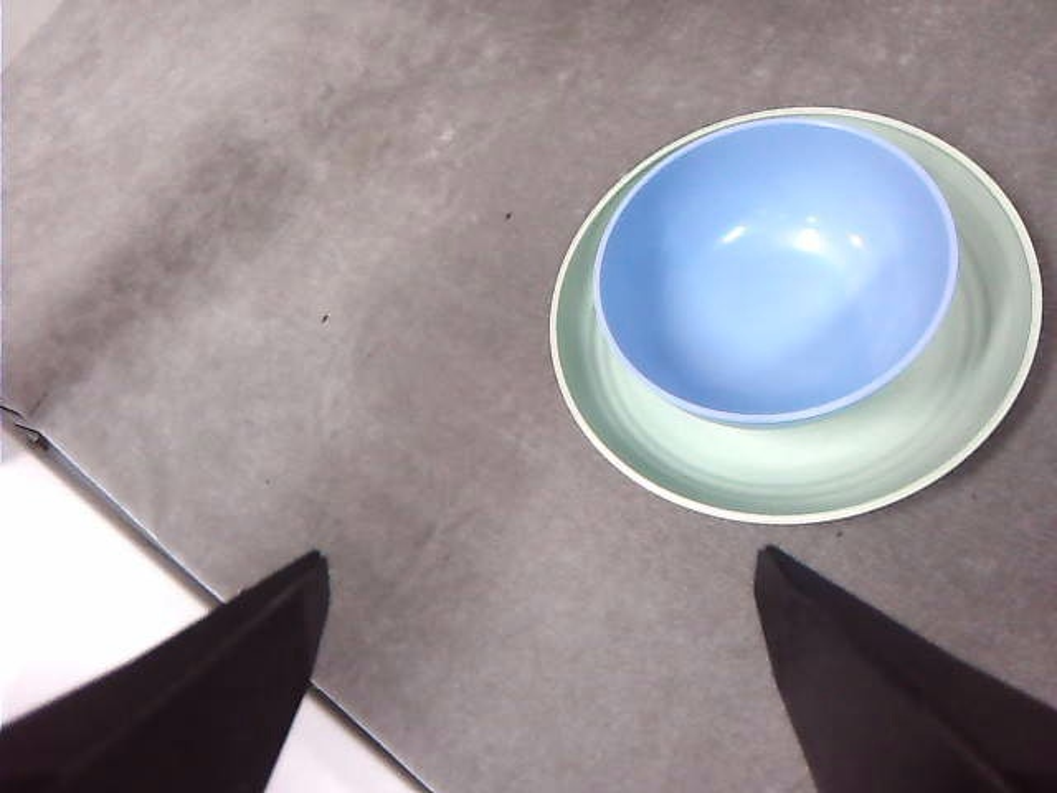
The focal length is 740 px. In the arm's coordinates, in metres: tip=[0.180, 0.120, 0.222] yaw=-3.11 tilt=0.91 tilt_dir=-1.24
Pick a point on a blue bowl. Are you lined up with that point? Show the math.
Blue bowl: pixel (777, 271)
Going straight down, the gripper lands at: (725, 696)
Gap right in the picture ≈ 0.046 m
Gap up in the picture ≈ 0.187 m
Picture right, in the arm's axes = (cos(yaw), sin(yaw)) = (cos(-3.11), sin(-3.11)) = (-1.000, -0.032)
Picture up, in the arm's axes = (-sin(yaw), cos(yaw)) = (0.032, -1.000)
Move = gap right × picture right + gap up × picture up = 0.046 × (-1.000, -0.032) + 0.187 × (0.032, -1.000) = (-0.040, -0.188) m
Goal = tip + move = (0.180, 0.120) + (-0.040, -0.188) = (0.140, -0.068) m
Length of the move = √((-0.040)² + (-0.188)²) = 0.192 m
Lined up (within 0.02 m)? 0.192 ≥ 0.02, so no
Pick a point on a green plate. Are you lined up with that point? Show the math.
Green plate: pixel (846, 463)
Going straight down, the gripper lands at: (725, 696)
Gap right in the picture ≈ 0.060 m
Gap up in the picture ≈ 0.087 m
Picture right, in the arm's axes = (cos(yaw), sin(yaw)) = (cos(-3.11), sin(-3.11)) = (-1.000, -0.032)
Picture up, in the arm's axes = (-sin(yaw), cos(yaw)) = (0.032, -1.000)
Move = gap right × picture right + gap up × picture up = 0.060 × (-1.000, -0.032) + 0.087 × (0.032, -1.000) = (-0.057, -0.089) m
Goal = tip + move = (0.180, 0.120) + (-0.057, -0.089) = (0.123, 0.031) m
Length of the move = √((-0.057)² + (-0.089)²) = 0.106 m
Lined up (within 0.02 m)? 0.106 ≥ 0.02, so no
